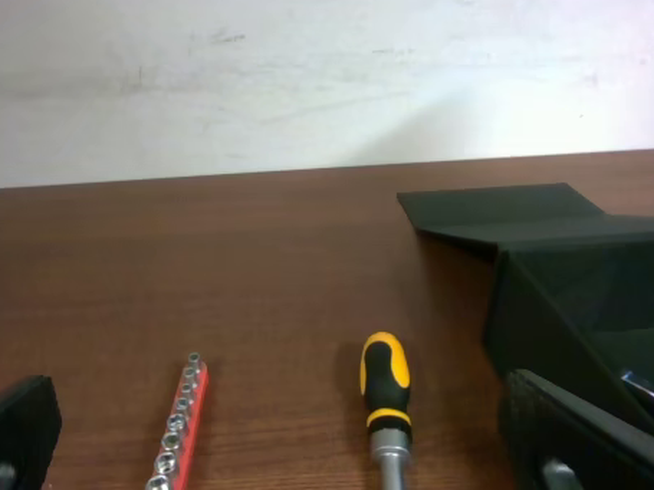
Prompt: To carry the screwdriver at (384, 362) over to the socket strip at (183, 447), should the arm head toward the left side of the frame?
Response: Yes

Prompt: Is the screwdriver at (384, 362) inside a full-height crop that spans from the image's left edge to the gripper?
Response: No

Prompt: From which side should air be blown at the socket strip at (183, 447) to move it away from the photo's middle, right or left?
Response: Right

